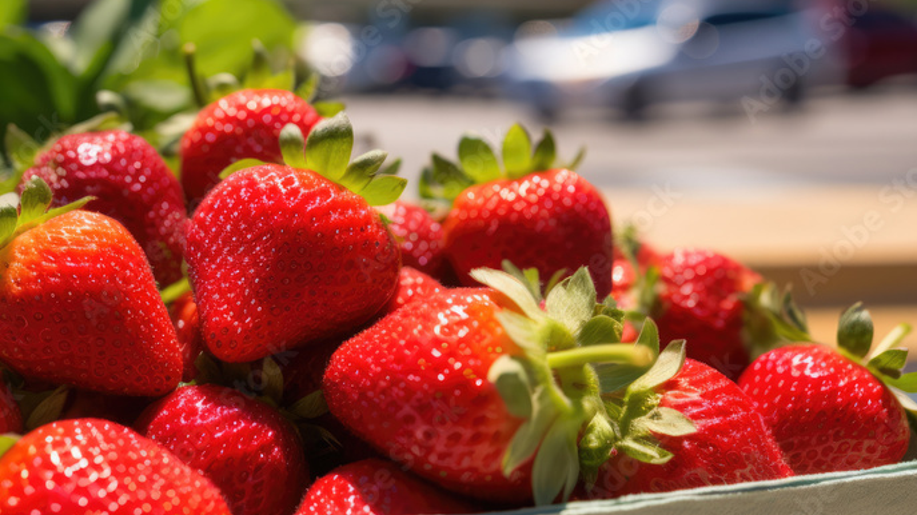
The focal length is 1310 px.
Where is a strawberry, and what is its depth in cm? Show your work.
Pixel: (479, 386)
Edges: (330, 404), (650, 356)
Span in pixels = sqrt((650 - 330)^2 + (404 - 356)^2) = 324 px
Real span ≈ 5.2 cm
Distance = focal length * real span / span in pixels = 1310 * 5.2 / 324 = 21.0 cm
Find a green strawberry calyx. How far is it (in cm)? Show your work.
Pixel: (559, 375)
Edges: (554, 500), (559, 282)
Span in pixels = sqrt((559 - 554)^2 + (500 - 282)^2) = 218 px
Real span ≈ 3.4 cm
Distance = focal length * real span / span in pixels = 1310 * 3.4 / 218 = 20.4 cm
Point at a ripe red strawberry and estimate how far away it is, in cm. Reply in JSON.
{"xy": [64, 300], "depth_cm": 22.5}
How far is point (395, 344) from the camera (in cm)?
21.7
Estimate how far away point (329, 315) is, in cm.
23.5
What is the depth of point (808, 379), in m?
0.24
